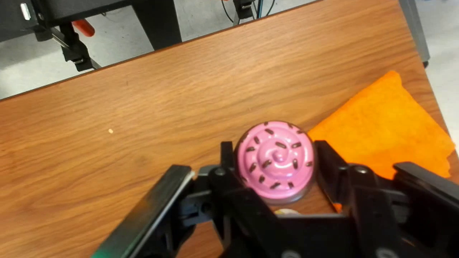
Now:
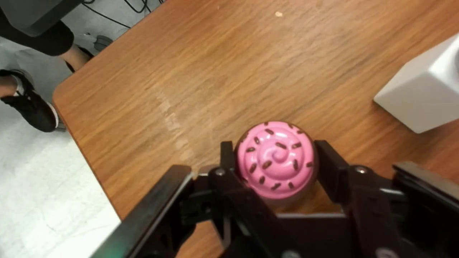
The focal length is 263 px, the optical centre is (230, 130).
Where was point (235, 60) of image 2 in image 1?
[69, 150]
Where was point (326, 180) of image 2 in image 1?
on the gripper
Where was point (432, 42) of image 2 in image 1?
hidden
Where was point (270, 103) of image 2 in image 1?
[82, 186]
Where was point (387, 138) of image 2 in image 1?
hidden
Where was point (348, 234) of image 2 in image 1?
on the gripper
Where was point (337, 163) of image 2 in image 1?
on the gripper
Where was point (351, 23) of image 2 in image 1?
[150, 153]
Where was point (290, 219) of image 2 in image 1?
on the gripper
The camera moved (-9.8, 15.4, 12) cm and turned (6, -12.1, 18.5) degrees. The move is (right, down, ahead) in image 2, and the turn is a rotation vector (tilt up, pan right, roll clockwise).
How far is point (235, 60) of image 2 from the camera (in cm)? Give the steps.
Match in image 1: (69, 150)
Lens distortion: small
Corrected for the turn = (69, 150) rotated by (-6, 12.1, -18.5) degrees = (151, 213)
Disparity in y = 213 - 60 = 153 px
Pixels from centre = 213 - 130 = 83 px
Depth = (focal length · move down - pixels from centre · move ahead) / disparity = (263 · 15.4 - 83 · 12) / 153 = (4050.2 - 996) / 153 = 3054.2 / 153 = 20.0 cm
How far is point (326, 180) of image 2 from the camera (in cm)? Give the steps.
Match in image 1: it moves with the camera, so can't triangulate
Depth by eye ≈ 14.9 cm
